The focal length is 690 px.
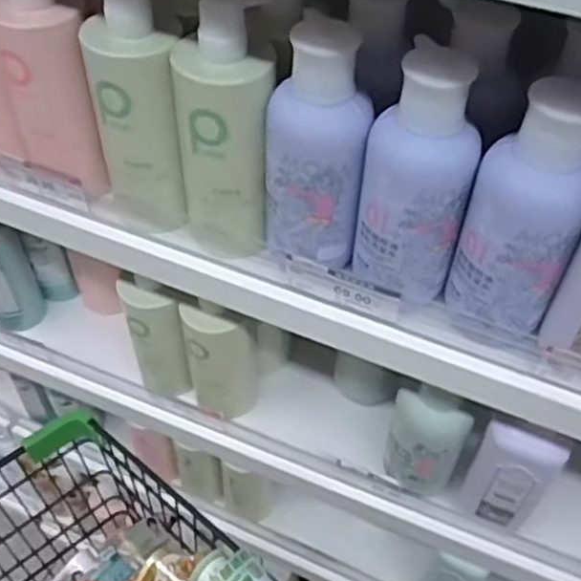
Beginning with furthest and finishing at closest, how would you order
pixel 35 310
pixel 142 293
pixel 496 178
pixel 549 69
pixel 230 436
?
pixel 35 310, pixel 230 436, pixel 142 293, pixel 549 69, pixel 496 178

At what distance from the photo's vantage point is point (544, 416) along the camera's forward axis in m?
0.557

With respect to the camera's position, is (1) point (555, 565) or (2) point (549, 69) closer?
(2) point (549, 69)

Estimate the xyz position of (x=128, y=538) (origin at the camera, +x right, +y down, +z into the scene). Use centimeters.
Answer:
(-20.0, 30.7, 84.7)

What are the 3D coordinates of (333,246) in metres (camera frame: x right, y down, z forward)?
(0.035, -0.036, 0.563)

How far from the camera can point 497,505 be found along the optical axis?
691 millimetres

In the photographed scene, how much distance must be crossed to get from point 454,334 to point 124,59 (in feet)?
1.093

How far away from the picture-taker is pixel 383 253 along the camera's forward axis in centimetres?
52.3

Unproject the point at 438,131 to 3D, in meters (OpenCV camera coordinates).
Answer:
(0.098, -0.106, 0.458)

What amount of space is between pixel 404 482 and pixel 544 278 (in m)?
0.341

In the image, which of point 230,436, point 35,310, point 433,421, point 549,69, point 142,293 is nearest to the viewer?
point 549,69

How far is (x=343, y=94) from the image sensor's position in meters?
0.482

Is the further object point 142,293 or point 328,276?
point 142,293

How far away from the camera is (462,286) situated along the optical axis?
1.730ft

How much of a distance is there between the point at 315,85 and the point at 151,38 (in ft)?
0.454

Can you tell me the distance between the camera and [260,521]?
104.5 centimetres

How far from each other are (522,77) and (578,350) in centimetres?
20.8

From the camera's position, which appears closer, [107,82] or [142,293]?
[107,82]

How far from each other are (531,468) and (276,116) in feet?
1.302

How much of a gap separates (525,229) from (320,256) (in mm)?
171

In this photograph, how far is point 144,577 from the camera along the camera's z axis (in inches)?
30.66

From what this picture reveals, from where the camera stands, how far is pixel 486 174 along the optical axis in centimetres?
46.3

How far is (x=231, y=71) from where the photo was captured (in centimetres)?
50.3
